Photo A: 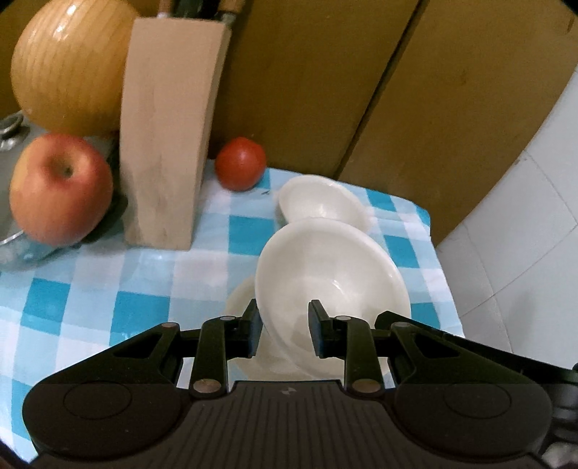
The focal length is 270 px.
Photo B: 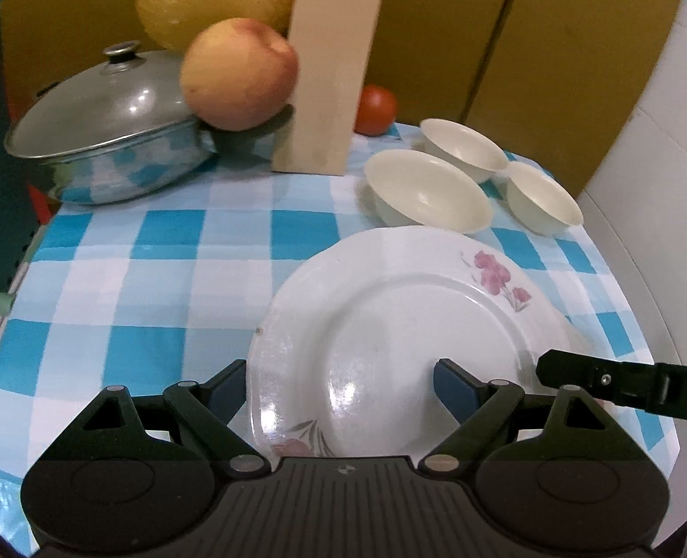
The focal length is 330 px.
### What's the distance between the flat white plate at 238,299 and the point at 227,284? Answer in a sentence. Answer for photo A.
The distance is about 3.1 cm.

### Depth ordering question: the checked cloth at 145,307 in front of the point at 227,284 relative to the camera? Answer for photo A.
Yes

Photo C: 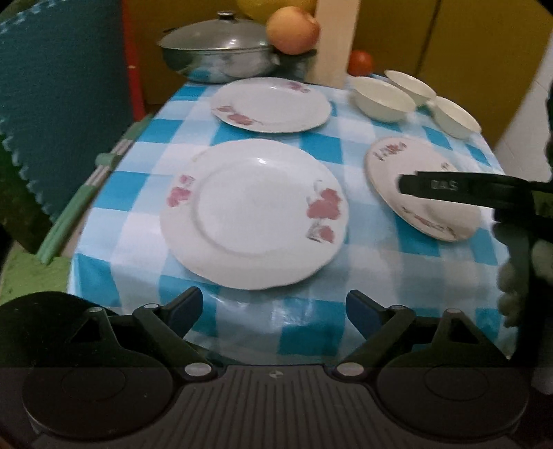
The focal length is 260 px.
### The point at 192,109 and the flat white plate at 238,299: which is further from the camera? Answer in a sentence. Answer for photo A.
The more distant is the flat white plate at 238,299.

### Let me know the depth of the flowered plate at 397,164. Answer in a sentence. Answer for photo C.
It's roughly 30.1 cm from the lens.

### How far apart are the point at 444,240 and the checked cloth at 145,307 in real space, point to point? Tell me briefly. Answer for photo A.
Estimated: 67.0 cm.

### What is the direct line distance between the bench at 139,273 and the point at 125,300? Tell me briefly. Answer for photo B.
Somewhere around 2.4 cm.

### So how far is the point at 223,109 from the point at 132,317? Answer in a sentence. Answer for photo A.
They're about 26.9 cm apart.

